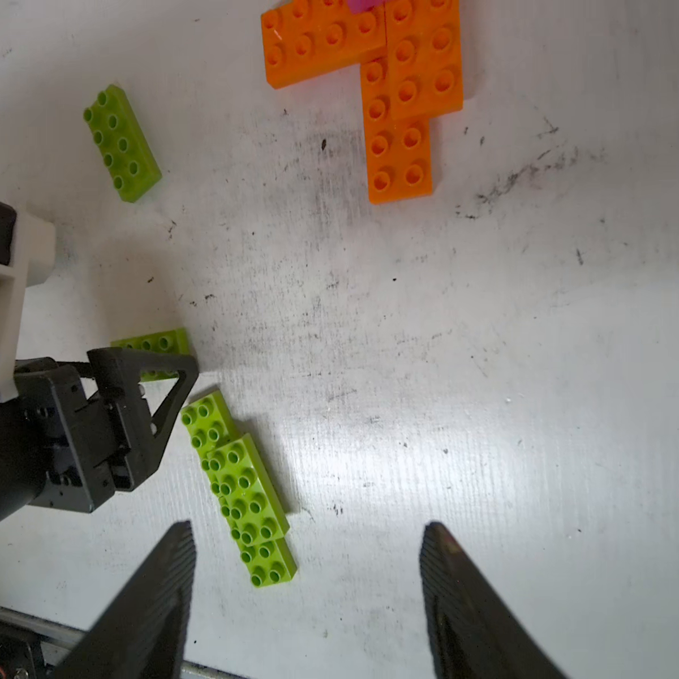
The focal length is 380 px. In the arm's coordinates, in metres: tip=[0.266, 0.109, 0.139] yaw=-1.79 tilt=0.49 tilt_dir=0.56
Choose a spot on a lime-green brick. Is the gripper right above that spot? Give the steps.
Lime-green brick: at (206, 416)
Spot straight below the gripper: (392, 398)
Gap right in the image ≈ -0.118 m
Gap up in the image ≈ -0.020 m
Image right, in the arm's axes = (cos(yaw), sin(yaw)) = (cos(-1.79), sin(-1.79)) = (-0.217, -0.976)
Image up, in the arm's axes = (-sin(yaw), cos(yaw)) = (0.976, -0.217)
Move = gap right * image right + gap up * image up = -0.118 * (-0.217, -0.976) + (-0.020) * (0.976, -0.217) = (0.006, 0.120) m
Target = tip + move = (0.266, 0.109) + (0.006, 0.120) = (0.272, 0.229) m
Distance to move = sqrt(0.006^2 + 0.120^2) = 0.120 m
Lined up (within 0.02 m)? 0.120 >= 0.02, so no
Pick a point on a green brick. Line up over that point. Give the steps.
Green brick: at (271, 564)
Spot straight below the gripper: (392, 398)
Gap right in the image ≈ -0.075 m
Gap up in the image ≈ -0.112 m
Image right, in the arm's axes = (cos(yaw), sin(yaw)) = (cos(-1.79), sin(-1.79)) = (-0.217, -0.976)
Image up, in the arm's axes = (-sin(yaw), cos(yaw)) = (0.976, -0.217)
Move = gap right * image right + gap up * image up = -0.075 * (-0.217, -0.976) + (-0.112) * (0.976, -0.217) = (-0.093, 0.098) m
Target = tip + move = (0.266, 0.109) + (-0.093, 0.098) = (0.173, 0.207) m
Distance to move = sqrt((-0.093)^2 + 0.098^2) = 0.135 m
Lined up before moving (within 0.02 m)? 0.135 >= 0.02, so no
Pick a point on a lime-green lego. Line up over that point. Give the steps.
Lime-green lego: at (108, 116)
Spot straight below the gripper: (392, 398)
Gap right in the image ≈ -0.185 m
Gap up in the image ≈ 0.162 m
Image right, in the arm's axes = (cos(yaw), sin(yaw)) = (cos(-1.79), sin(-1.79)) = (-0.217, -0.976)
Image up, in the arm's axes = (-sin(yaw), cos(yaw)) = (0.976, -0.217)
Move = gap right * image right + gap up * image up = -0.185 * (-0.217, -0.976) + 0.162 * (0.976, -0.217) = (0.198, 0.145) m
Target = tip + move = (0.266, 0.109) + (0.198, 0.145) = (0.464, 0.254) m
Distance to move = sqrt(0.198^2 + 0.145^2) = 0.245 m
Lined up before moving (within 0.02 m)? 0.245 >= 0.02, so no
